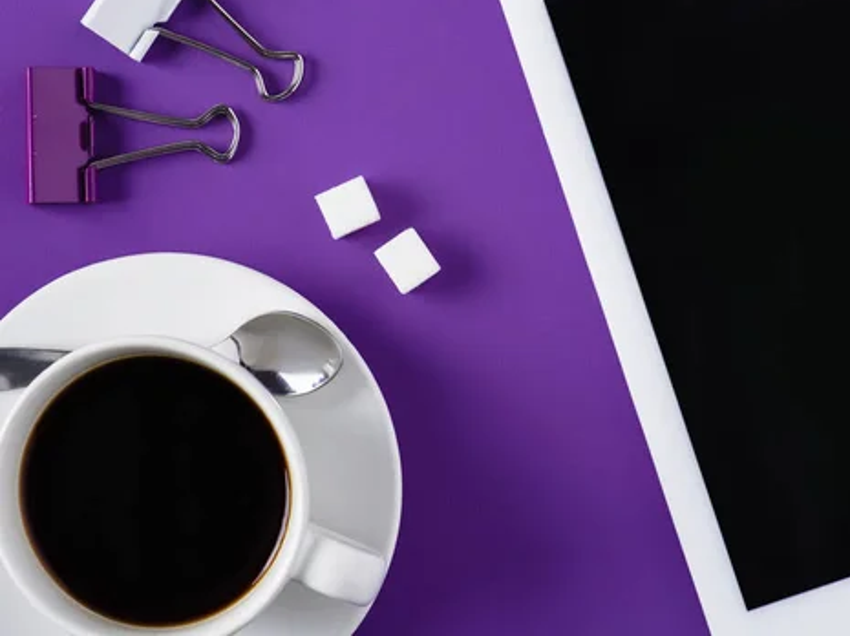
Is the black coffee less than 70cm from the camera? Reply YES or NO. YES
Less than 20cm from the camera: is that where the metal wire handle at (236, 59) is? Reply YES or NO. NO
Give the depth of the purple binder clip at (75, 136) relative to the camera. A rough figure will do. Around 52cm
Tell me how far into the scene the coffee cup handle at (339, 567) sits, measured from the camera. A rough figure will do. Around 45cm
From where this photo was taken, how far away is the point at (781, 176)? A rough figure will do. Around 51cm
What's the z-distance of the point at (423, 508) from the camera? A rough figure will do. Around 53cm
